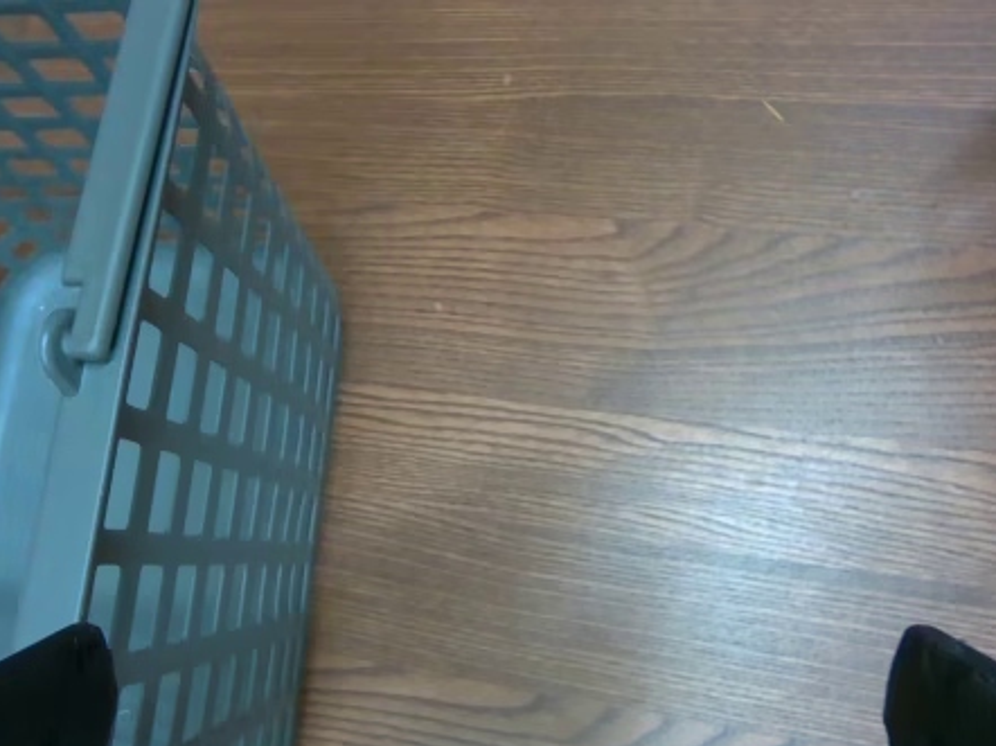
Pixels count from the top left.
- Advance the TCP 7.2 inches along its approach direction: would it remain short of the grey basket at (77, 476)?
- no
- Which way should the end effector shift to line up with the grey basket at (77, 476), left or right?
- left
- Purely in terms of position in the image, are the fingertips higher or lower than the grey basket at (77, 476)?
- lower
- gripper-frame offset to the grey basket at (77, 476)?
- left 4.1 inches, then down 0.9 inches, then forward 3.4 inches
